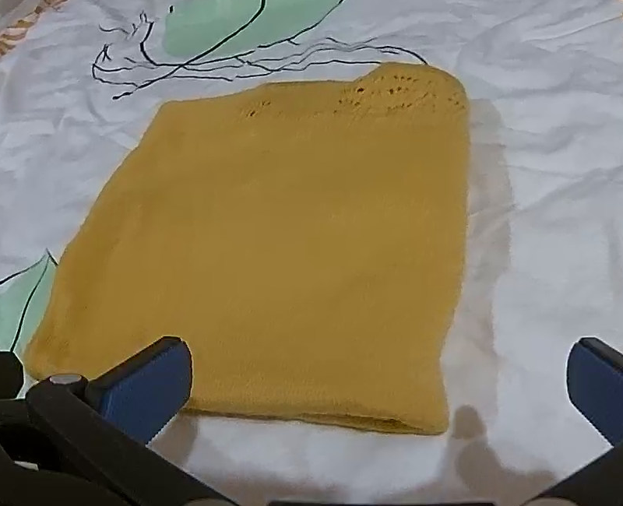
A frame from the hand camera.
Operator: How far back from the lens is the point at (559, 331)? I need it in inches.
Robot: 8 in.
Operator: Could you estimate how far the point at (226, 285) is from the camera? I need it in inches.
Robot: 9 in.
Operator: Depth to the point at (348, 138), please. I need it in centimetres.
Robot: 28 cm.
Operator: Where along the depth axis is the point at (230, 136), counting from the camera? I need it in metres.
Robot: 0.31 m.
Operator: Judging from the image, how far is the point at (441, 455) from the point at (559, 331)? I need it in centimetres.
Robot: 7 cm.
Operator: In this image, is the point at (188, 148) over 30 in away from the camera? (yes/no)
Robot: No.
